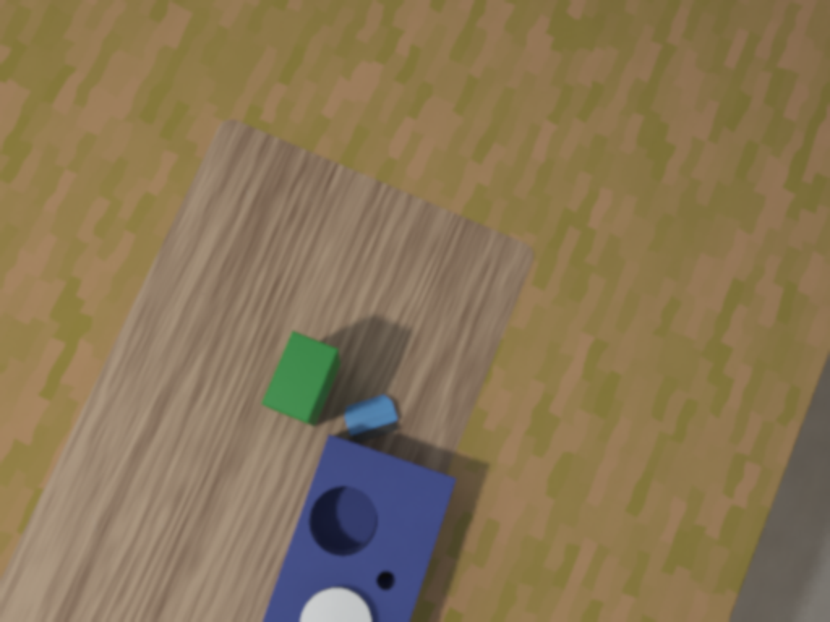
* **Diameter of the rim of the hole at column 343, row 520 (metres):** 0.041
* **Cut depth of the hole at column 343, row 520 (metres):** 0.034
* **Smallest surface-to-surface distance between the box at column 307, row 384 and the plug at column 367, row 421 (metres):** 0.014
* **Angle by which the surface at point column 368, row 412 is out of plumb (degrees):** 88
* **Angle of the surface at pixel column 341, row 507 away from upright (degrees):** 90
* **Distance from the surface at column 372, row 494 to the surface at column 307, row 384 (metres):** 0.086
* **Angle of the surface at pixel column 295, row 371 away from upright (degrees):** 90
